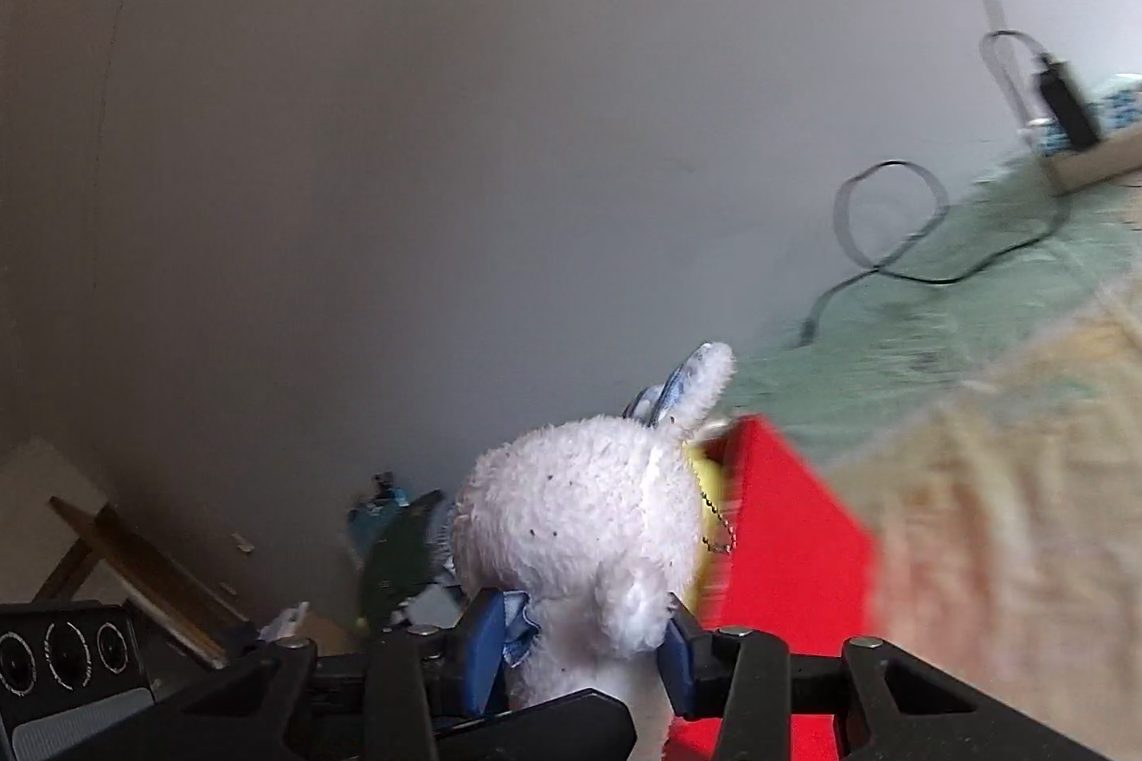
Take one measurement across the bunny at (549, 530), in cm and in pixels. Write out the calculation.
True size ≈ 6.1 cm
Edge pixels: (454, 514), (697, 557)
Size in pixels = √((697 − 454)² + (557 − 514)²) = 247 px
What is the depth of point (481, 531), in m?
0.139
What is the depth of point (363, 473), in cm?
120.6
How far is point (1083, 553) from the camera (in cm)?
21.2
